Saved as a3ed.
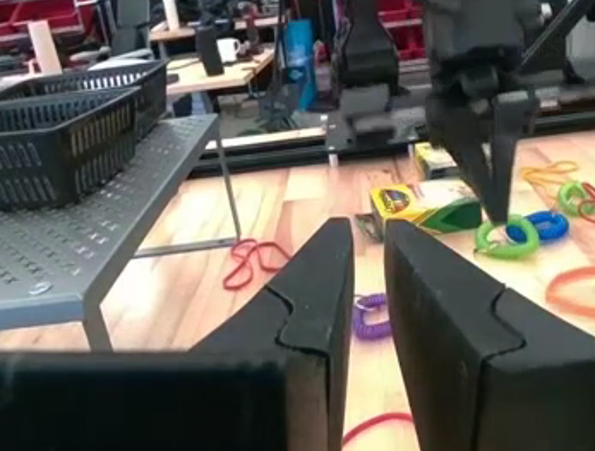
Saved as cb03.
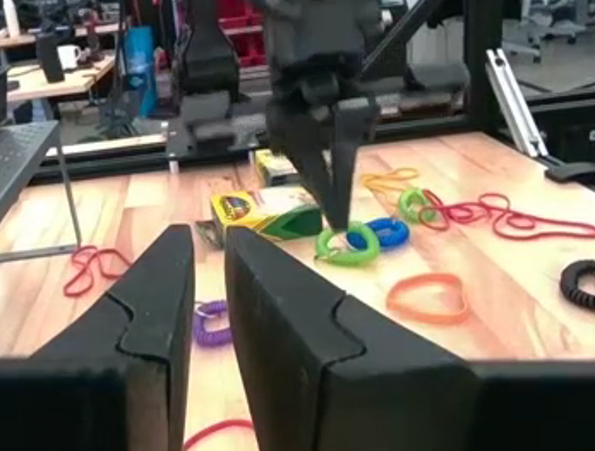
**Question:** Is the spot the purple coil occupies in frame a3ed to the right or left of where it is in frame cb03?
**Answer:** right

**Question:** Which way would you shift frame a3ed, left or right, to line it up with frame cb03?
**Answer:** left

